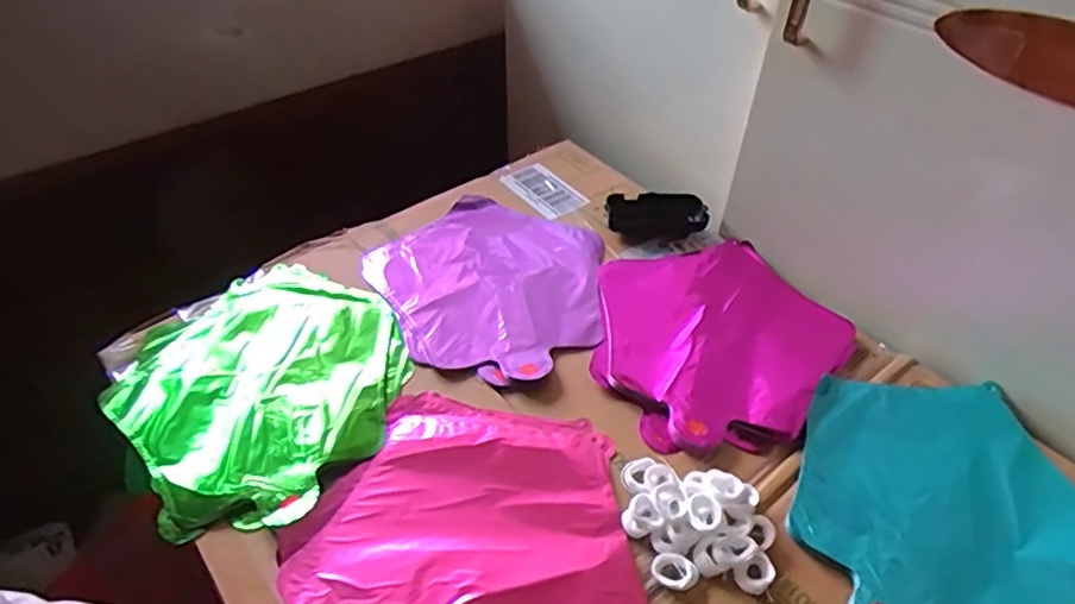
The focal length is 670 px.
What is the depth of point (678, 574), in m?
0.460
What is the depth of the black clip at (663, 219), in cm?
73.7
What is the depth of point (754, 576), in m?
0.457
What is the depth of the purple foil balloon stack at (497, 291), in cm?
66.6
